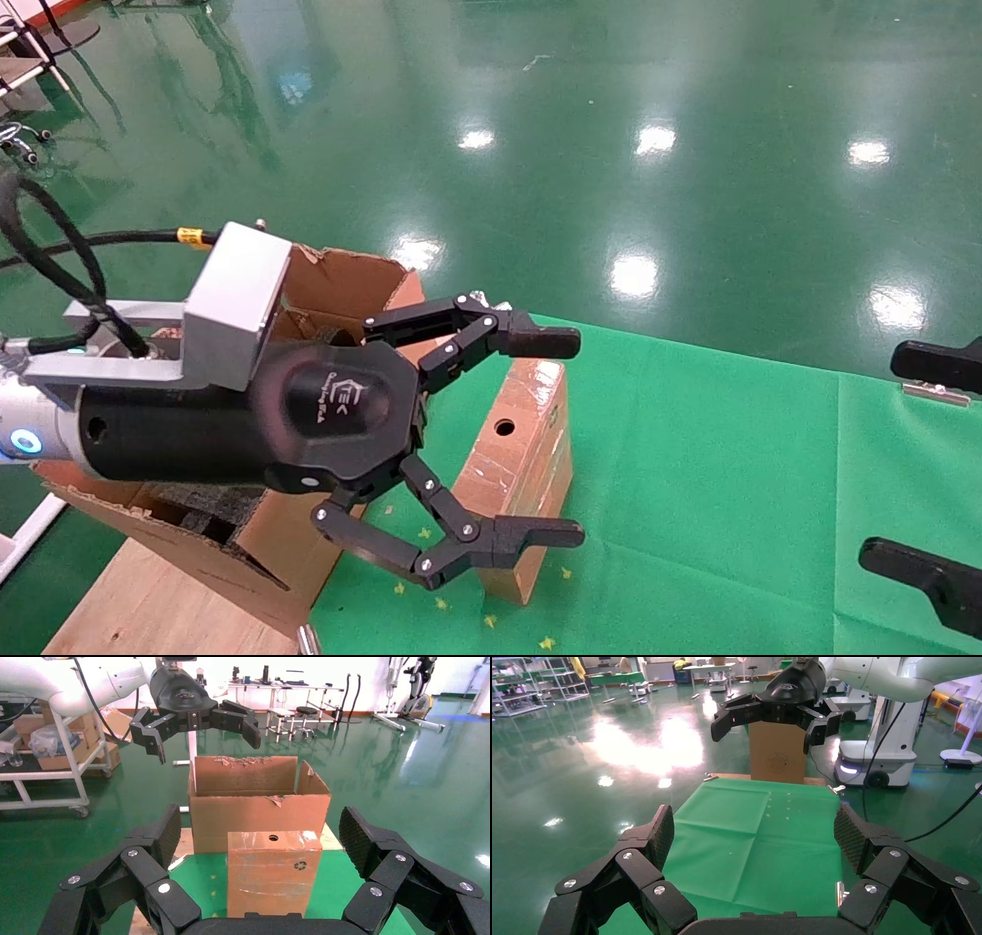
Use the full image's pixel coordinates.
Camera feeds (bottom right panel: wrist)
Please tell me whether point (690, 805) or the desk located at (751, 830) is farther from the camera. Answer in a sentence.
=> My answer is point (690, 805).
Along the camera's optical axis, how much farther is point (771, 791) than point (732, 899)? Answer in a sentence.
=> That's about 0.448 metres.
For my depth test, please say which of point (801, 823) and point (824, 900) is the farther object. Answer in a sentence.
=> That's point (801, 823).
Between the desk located at (751, 830) and point (732, 899), how far is it? Tell me briefly.
=> approx 0.275 metres
Using depth, how far is point (801, 823) from point (771, 791)? Answer in a sentence.
=> They're about 0.237 metres apart.
Can you estimate how far point (824, 900) is from point (690, 805)? Tell me briefly.
=> Just about 0.594 metres.
How far back from the lens is point (835, 848)? Answer in a sentence.
=> That's 0.800 metres.
